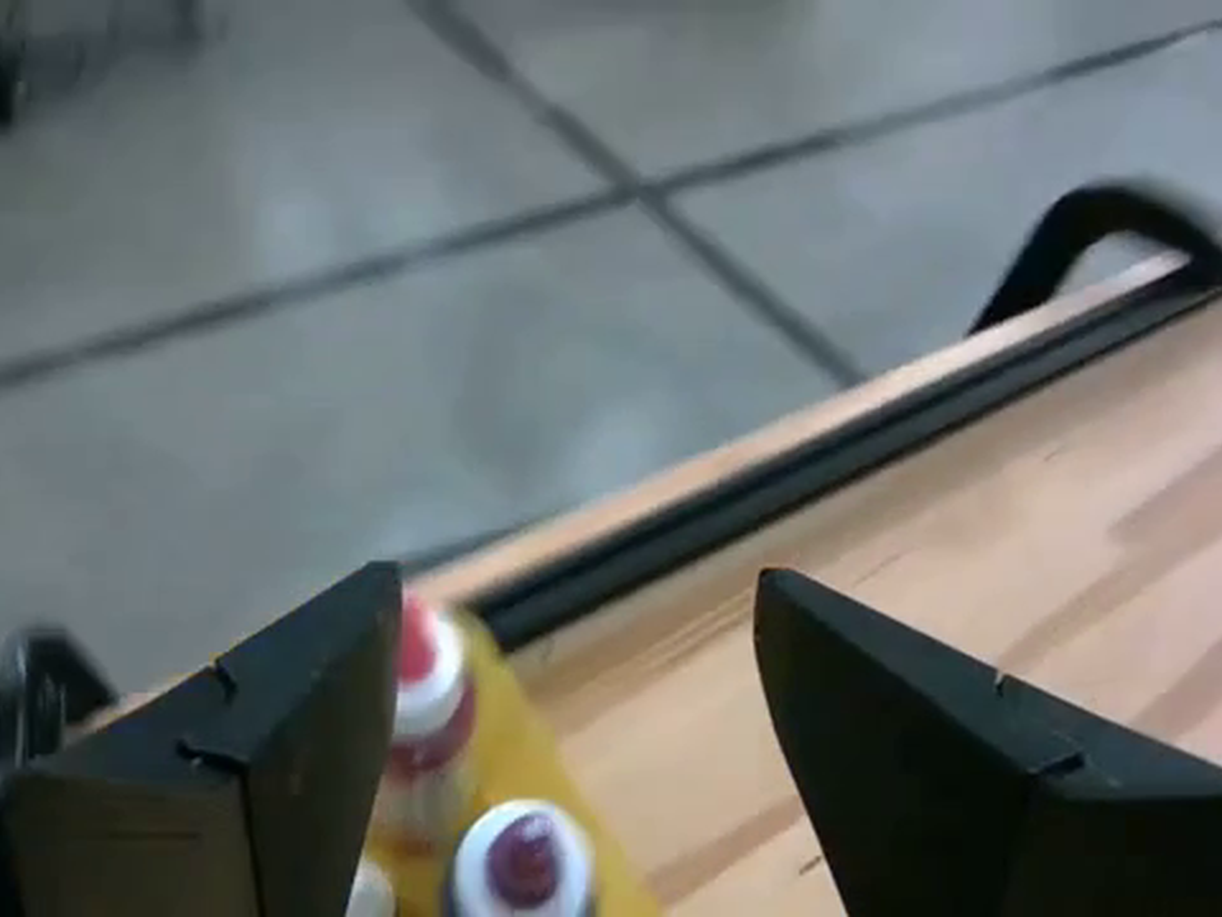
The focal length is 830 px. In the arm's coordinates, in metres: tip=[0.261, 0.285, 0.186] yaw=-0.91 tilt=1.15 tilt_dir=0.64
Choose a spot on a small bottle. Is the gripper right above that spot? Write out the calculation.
Small bottle: at (523, 862)
Spot straight below the gripper: (554, 834)
Error right in the picture ≈ -0.006 m
Error up in the picture ≈ -0.006 m
Picture right, in the arm's axes = (cos(yaw), sin(yaw)) = (cos(-0.91), sin(-0.91)) = (0.614, -0.790)
Picture up, in the arm's axes = (-sin(yaw), cos(yaw)) = (0.790, 0.614)
Move = error right * picture right + error up * picture up = -0.006 * (0.614, -0.790) + (-0.006) * (0.790, 0.614) = (-0.008, 0.001) m
Goal = tip + move = (0.261, 0.285) + (-0.008, 0.001) = (0.253, 0.286) m
Length of the move = sqrt((-0.008)^2 + 0.001^2) = 0.008 m
Lined up (within 0.02 m)? 0.008 < 0.02, so yes
